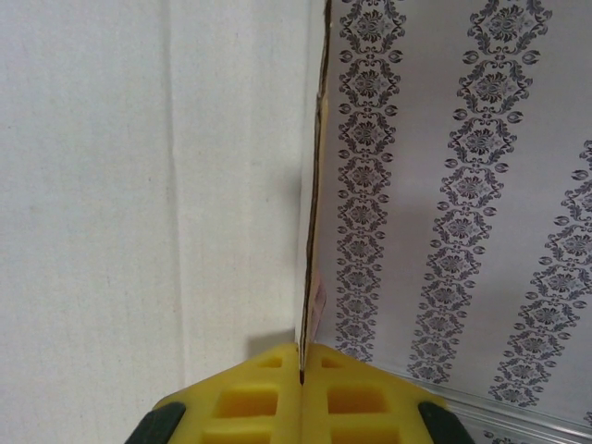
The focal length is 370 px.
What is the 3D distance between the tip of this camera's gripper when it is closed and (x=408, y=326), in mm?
553

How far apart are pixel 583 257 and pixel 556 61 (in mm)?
240

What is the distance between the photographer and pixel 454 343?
1.909ft

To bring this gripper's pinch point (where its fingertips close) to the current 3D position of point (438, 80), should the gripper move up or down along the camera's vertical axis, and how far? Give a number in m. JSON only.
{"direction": "up", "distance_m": 0.195}

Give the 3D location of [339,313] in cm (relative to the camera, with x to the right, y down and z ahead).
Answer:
(7.5, 15.2, 63.4)

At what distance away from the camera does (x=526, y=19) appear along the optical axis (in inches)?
13.60

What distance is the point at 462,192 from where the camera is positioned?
0.453 metres

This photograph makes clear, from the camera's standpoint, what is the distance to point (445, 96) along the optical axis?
404 millimetres

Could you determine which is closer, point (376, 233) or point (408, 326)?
point (376, 233)

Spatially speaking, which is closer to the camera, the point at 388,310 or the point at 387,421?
the point at 387,421

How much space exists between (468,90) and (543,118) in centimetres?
8.3

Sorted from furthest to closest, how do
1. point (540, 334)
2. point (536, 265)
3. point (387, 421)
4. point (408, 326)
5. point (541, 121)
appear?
point (408, 326) → point (540, 334) → point (536, 265) → point (541, 121) → point (387, 421)

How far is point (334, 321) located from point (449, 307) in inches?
7.77

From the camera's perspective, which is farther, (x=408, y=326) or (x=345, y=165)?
(x=408, y=326)

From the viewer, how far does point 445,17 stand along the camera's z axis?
0.366 m

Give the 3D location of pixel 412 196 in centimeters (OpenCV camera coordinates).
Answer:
(15.3, -3.9, 47.9)

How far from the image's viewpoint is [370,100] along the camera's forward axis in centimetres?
43.3

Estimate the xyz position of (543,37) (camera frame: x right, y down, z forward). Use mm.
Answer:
(239, -182, 348)

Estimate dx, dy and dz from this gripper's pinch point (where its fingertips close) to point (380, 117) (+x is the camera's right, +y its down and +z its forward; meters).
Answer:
(0.101, -0.167, 0.346)

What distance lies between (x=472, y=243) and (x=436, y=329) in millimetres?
173

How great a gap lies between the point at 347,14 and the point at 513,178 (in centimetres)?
26.7

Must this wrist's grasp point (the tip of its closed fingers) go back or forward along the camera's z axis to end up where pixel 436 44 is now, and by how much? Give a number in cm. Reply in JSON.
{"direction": "forward", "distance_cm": 28.8}

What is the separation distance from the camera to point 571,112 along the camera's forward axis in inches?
14.62

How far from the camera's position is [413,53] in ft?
1.288

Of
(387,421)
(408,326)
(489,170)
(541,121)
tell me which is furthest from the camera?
(408,326)

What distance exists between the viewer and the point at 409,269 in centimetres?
54.0

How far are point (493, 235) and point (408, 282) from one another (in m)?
0.141
